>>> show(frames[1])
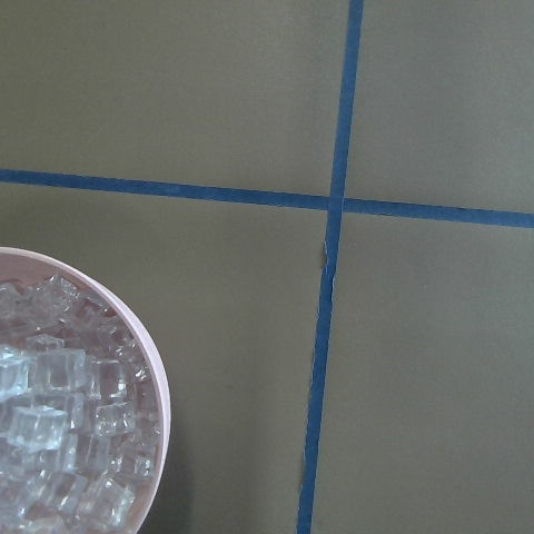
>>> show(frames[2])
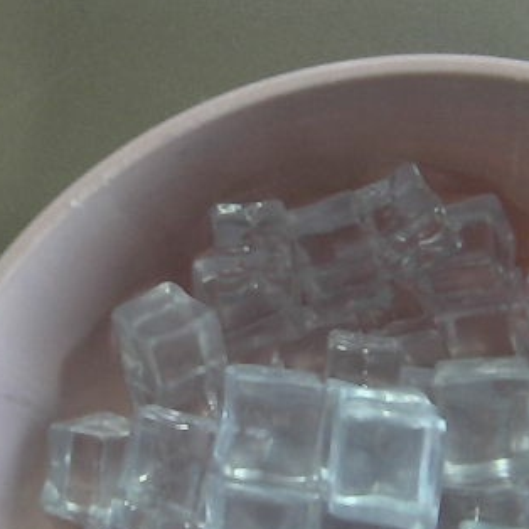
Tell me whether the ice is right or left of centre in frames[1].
left
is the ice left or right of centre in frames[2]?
right
